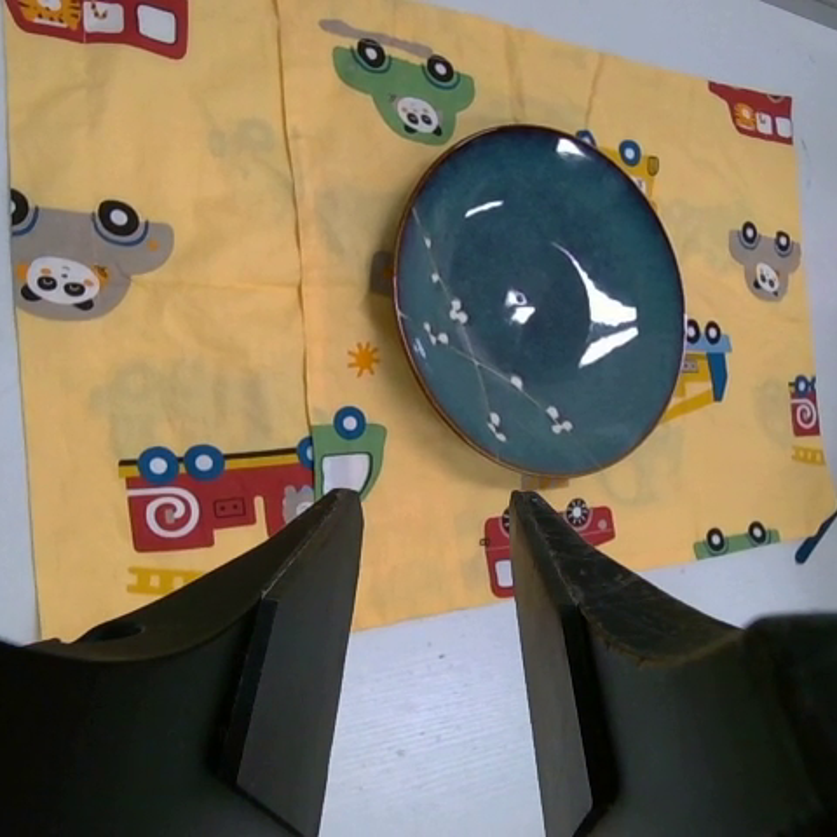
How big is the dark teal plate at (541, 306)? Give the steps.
Actual span ≈ 21.1 cm
Edge pixels: (491, 132), (588, 472)
Span in the image = sqrt((588 - 491)^2 + (472 - 132)^2) = 354 px
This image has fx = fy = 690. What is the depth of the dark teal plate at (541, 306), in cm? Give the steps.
Distance = focal length * actual span / span in the image = 690 * 21.1 / 354 = 41.1 cm
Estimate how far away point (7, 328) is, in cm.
30.2
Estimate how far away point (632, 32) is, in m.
0.49
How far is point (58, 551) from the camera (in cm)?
30.7
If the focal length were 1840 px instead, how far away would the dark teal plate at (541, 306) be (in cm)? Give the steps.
Distance = focal length * actual span / span in the image = 1840 * 21.1 / 354 = 109.7 cm
